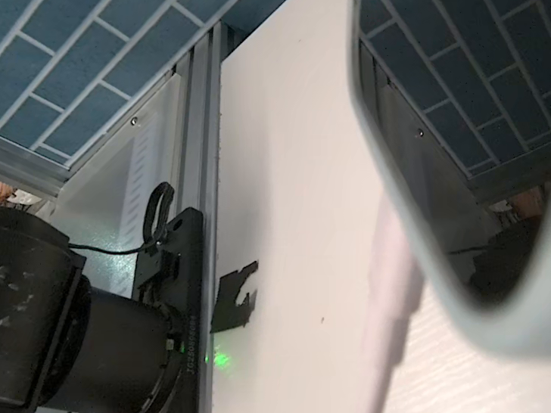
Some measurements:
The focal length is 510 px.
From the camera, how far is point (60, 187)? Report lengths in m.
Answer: ~0.638 m
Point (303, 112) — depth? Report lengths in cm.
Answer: ~33.4 cm
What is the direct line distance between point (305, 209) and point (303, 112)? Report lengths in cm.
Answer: ~7.1 cm
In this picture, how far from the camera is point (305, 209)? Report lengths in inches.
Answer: ~11.6 in
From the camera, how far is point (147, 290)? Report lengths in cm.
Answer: ~36.0 cm
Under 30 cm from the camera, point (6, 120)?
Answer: No
